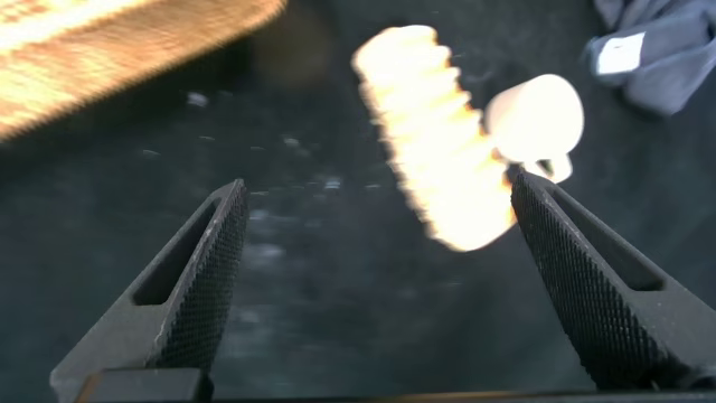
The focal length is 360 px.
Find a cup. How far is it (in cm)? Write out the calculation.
Pixel: (537, 112)
Opposite edges: (487, 110), (581, 135)
Apparent size = √((581 - 487)² + (135 - 110)²) = 97 px
True size ≈ 6.6 cm
Distance = focal length · true size / apparent size = 360 · 6.6 / 97 = 24.5 cm
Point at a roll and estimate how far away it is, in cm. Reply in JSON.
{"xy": [435, 133], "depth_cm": 21.7}
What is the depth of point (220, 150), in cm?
20.3
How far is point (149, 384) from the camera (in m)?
0.060
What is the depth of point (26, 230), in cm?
17.1
